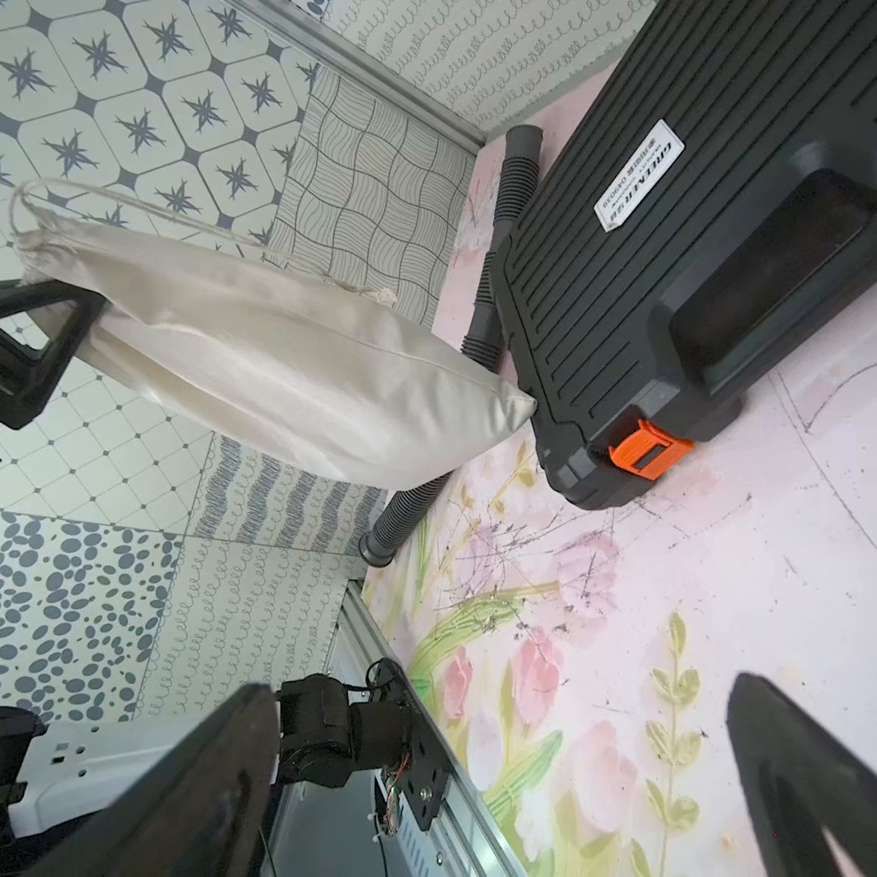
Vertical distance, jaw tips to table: 9.5 inches
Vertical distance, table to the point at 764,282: 1.4 inches
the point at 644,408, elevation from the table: 2.9 inches
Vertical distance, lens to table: 12.0 inches
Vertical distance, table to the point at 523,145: 1.6 inches
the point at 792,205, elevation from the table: 2.5 inches
